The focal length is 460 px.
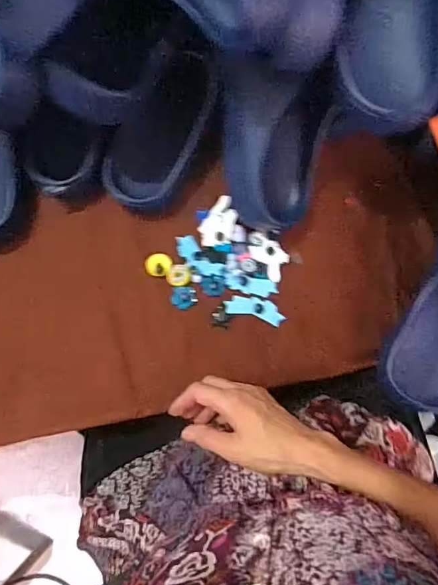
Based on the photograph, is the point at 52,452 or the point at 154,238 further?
the point at 52,452

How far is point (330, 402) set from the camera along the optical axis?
563 millimetres

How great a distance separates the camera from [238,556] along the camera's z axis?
0.31 metres

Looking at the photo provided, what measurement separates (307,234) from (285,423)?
0.21m

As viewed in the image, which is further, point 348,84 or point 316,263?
point 316,263

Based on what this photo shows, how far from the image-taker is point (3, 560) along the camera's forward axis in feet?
3.56

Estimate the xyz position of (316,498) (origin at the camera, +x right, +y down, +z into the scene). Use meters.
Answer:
(0.075, 0.156, 0.348)

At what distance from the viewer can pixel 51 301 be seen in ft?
1.66

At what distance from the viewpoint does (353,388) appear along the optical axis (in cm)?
61.1

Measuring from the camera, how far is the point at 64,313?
503mm

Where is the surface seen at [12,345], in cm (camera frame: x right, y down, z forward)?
(-21.6, 5.5, 49.3)

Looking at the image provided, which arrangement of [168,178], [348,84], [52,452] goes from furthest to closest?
[52,452] > [168,178] > [348,84]

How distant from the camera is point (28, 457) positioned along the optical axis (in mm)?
1107

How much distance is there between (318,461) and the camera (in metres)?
0.39

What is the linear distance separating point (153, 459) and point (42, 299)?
23.6 cm

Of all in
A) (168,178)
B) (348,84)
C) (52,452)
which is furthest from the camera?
(52,452)

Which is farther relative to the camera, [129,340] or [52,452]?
[52,452]

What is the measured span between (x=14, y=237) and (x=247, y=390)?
0.30m

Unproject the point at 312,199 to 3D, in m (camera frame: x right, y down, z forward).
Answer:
(0.106, -0.104, 0.506)

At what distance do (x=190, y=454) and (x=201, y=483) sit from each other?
7.1 centimetres

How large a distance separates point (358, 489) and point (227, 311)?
214mm

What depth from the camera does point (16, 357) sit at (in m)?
0.49

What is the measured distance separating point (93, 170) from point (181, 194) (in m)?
0.10
